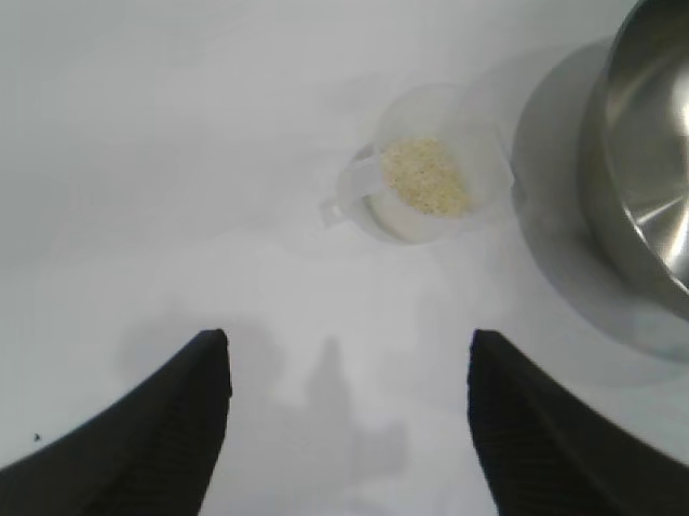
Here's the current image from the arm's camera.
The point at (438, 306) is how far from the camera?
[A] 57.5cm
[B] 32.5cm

B

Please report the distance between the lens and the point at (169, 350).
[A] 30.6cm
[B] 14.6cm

A

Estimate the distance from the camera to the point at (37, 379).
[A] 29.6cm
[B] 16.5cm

A

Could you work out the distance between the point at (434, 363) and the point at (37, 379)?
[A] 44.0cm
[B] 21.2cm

B

